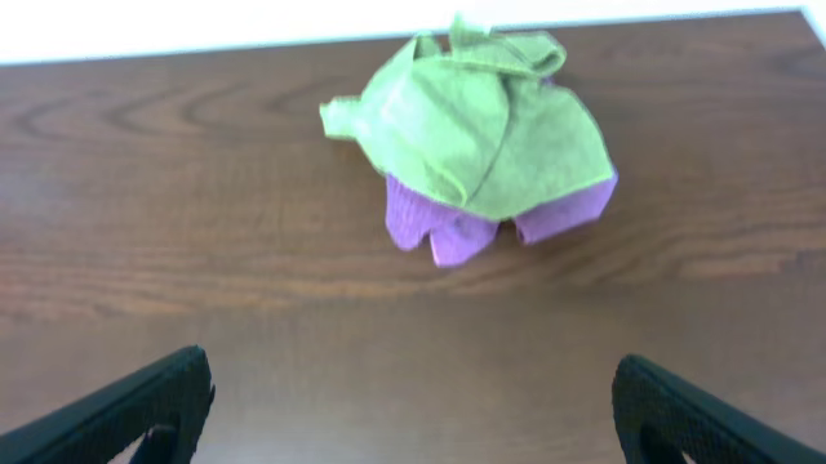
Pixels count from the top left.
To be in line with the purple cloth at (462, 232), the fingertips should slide 4.7 cm right.
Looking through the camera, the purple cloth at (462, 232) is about 38.3 cm away.
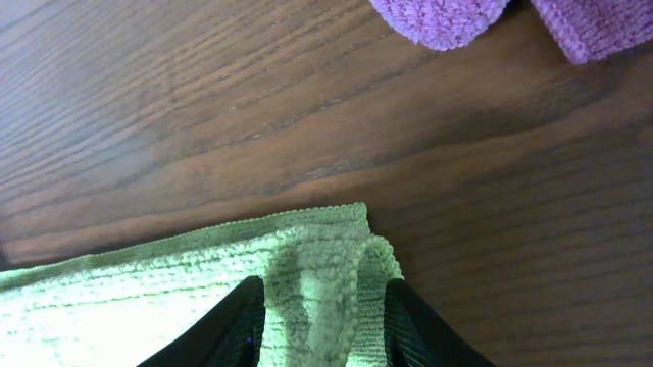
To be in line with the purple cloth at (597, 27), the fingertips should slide 7.5 cm right.
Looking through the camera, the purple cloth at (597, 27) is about 8.9 cm away.
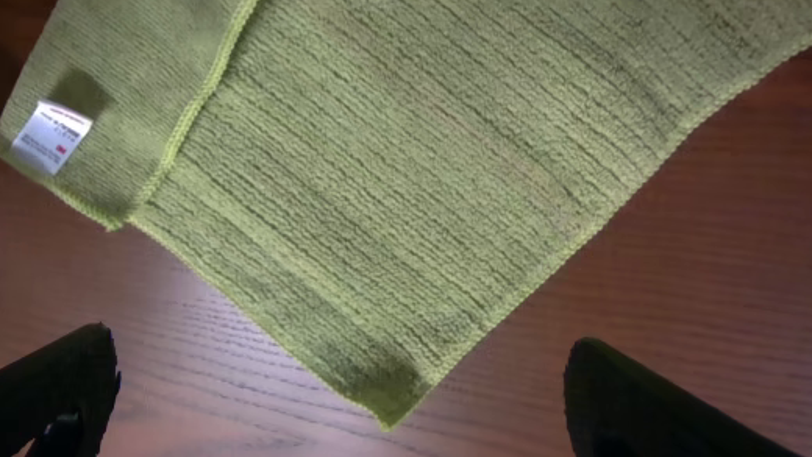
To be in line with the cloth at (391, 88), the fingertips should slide 2.0 cm right.
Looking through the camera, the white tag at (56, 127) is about 21.3 cm away.
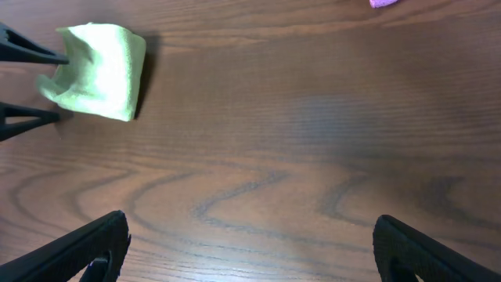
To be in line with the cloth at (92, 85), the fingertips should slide 22.3 cm left.
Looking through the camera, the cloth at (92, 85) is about 35.9 cm away.
